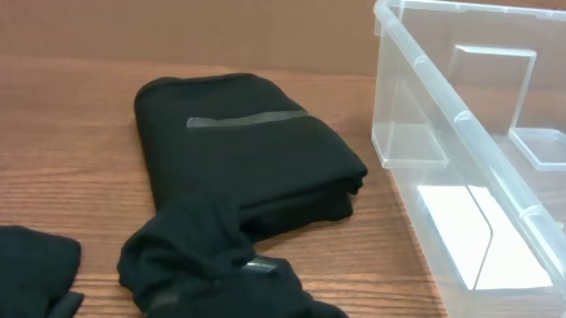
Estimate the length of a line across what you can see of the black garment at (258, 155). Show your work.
Actual size ~ 17.2 cm
Edges: (146, 162), (350, 151)
Apparent size = sqrt((350 - 146)**2 + (162 - 151)**2) = 204 px
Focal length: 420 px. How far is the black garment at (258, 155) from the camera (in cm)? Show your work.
Distance from the camera = focal length * actual size / apparent size = 420 * 17.2 / 204 = 35.4 cm
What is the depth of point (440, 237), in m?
0.297
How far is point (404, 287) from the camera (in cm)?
31.1
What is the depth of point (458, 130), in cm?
22.1
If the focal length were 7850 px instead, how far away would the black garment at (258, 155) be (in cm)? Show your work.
Distance from the camera = focal length * actual size / apparent size = 7850 * 17.2 / 204 = 661.9 cm
